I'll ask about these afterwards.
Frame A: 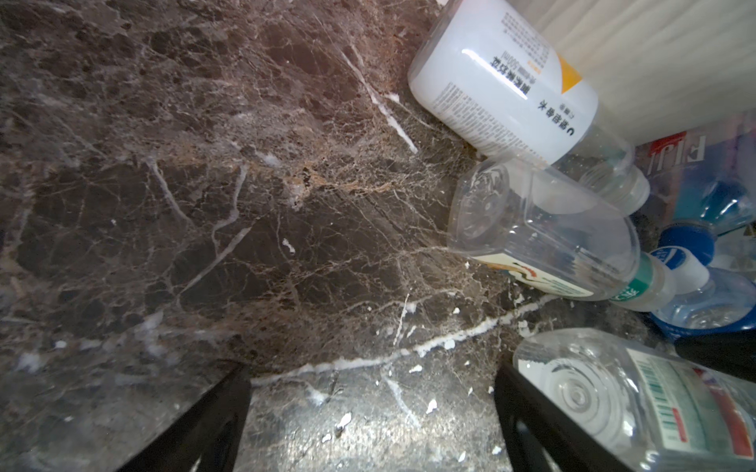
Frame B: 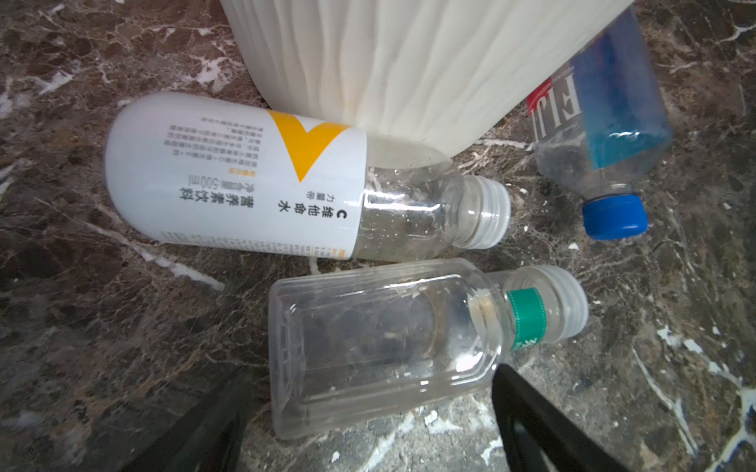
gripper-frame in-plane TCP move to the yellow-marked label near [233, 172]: 2.1 in to the left, 2.3 in up
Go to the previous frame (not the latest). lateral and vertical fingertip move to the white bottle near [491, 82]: 2.7 in to the right, 3.5 in up
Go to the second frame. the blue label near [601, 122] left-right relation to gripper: Right
